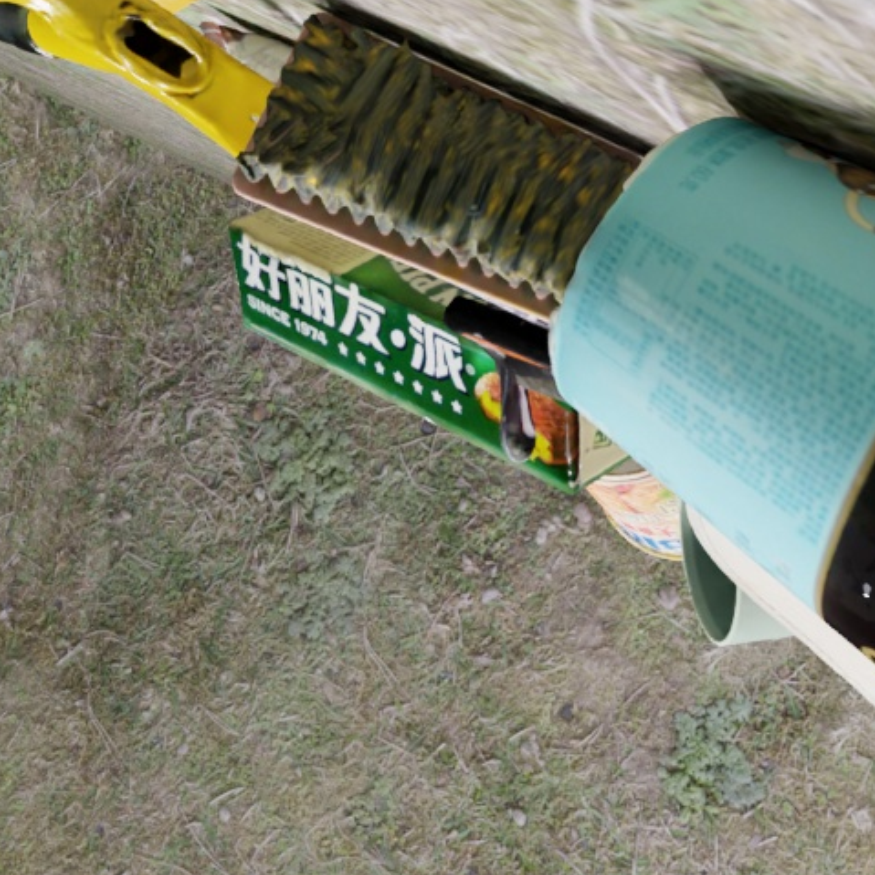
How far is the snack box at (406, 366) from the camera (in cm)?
80.3
